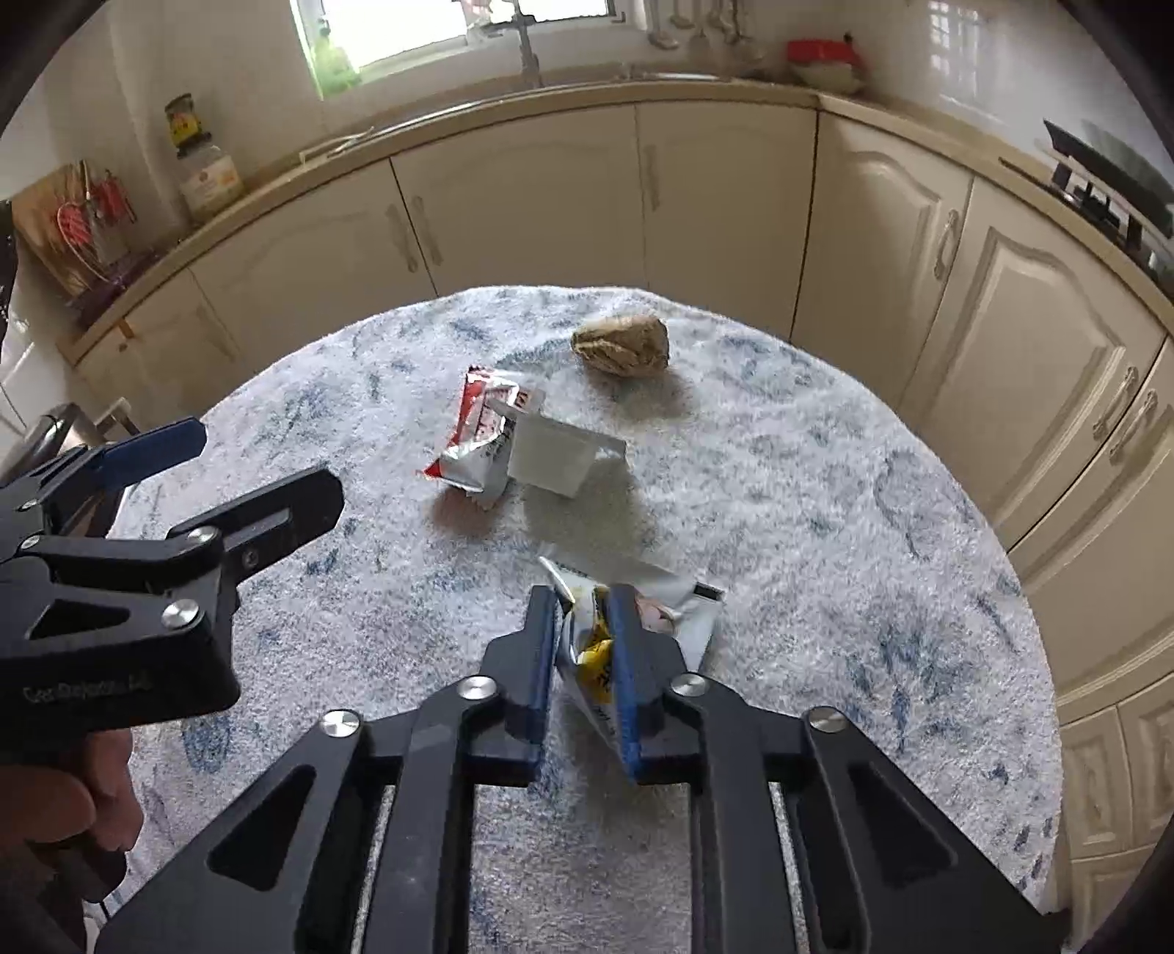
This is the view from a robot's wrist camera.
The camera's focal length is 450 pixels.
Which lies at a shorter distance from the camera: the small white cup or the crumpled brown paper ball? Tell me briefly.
That's the small white cup.
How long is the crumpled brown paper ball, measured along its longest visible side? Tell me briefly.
Best guess, 42 mm.
